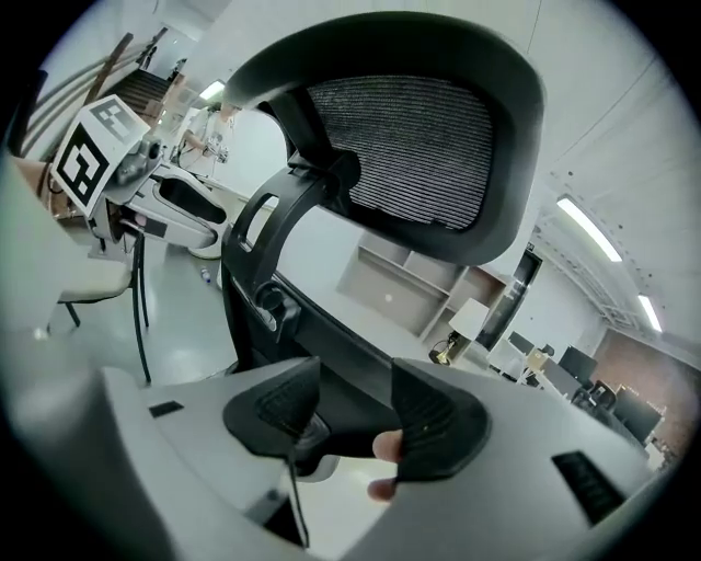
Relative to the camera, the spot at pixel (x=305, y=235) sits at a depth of 127.0 centimetres.
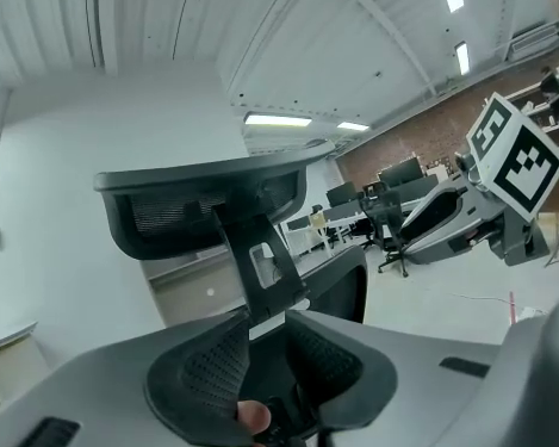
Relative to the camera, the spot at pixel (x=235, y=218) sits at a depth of 20.0 centimetres.
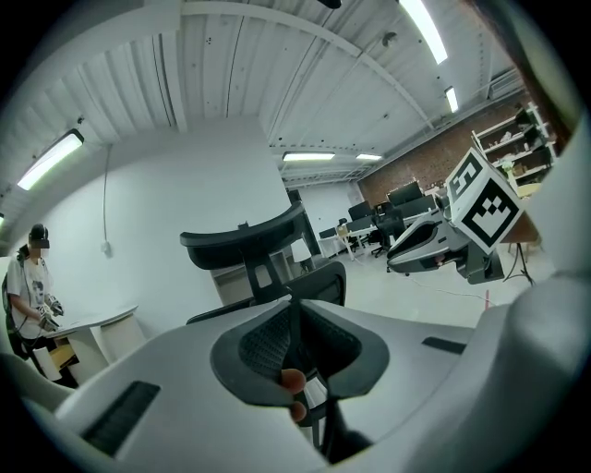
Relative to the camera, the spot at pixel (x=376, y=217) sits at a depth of 200.6 centimetres.
